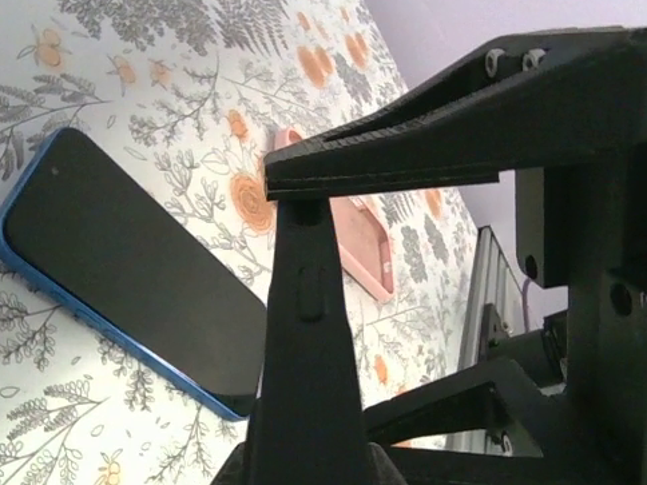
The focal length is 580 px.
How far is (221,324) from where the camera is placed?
0.922 ft

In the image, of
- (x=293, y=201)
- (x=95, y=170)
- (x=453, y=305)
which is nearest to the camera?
(x=293, y=201)

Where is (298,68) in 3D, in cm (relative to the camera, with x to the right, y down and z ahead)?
(-2.2, -14.9, 50.3)

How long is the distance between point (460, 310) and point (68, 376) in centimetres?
50.6

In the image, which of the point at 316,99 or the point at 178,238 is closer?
the point at 178,238

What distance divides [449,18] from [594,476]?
74.5 centimetres

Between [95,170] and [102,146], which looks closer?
[95,170]

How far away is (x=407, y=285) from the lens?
1.766 feet

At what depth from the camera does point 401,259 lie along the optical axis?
552mm

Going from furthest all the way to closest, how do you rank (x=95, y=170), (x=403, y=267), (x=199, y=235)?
1. (x=403, y=267)
2. (x=199, y=235)
3. (x=95, y=170)

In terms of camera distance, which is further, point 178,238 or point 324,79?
point 324,79

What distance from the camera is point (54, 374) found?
20.3 cm

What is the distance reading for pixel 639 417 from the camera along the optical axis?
136mm

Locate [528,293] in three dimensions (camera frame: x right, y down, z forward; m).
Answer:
(0.327, 0.082, 0.938)

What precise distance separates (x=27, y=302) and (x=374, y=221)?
1.119 feet

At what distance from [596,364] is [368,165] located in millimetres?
85

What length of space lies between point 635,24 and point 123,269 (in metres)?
0.747

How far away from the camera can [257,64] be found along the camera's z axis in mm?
435

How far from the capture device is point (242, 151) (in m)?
0.373

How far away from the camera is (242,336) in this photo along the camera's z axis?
11.50 inches

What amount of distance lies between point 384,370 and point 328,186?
0.329 m

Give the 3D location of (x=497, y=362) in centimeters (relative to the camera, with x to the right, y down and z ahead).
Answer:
(5.8, 4.0, 19.5)

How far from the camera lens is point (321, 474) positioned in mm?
68
